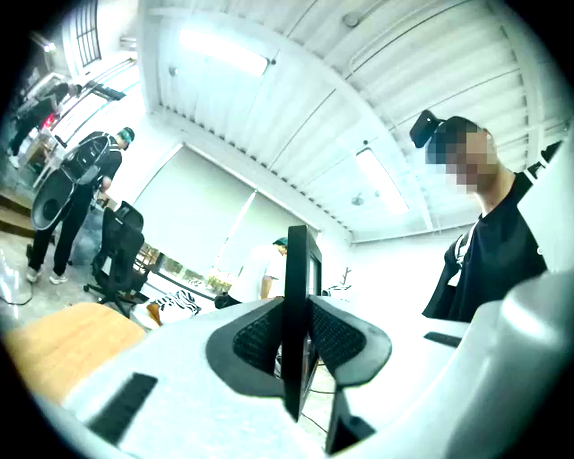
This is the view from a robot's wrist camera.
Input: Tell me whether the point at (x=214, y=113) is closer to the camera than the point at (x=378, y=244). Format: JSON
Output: {"value": true}
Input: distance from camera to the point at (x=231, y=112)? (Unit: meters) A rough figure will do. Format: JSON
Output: {"value_m": 1.5}
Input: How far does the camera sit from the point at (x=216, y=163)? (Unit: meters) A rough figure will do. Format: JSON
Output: {"value_m": 2.1}
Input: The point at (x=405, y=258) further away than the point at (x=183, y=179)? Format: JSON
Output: {"value": true}
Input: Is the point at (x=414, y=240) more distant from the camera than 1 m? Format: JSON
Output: {"value": true}
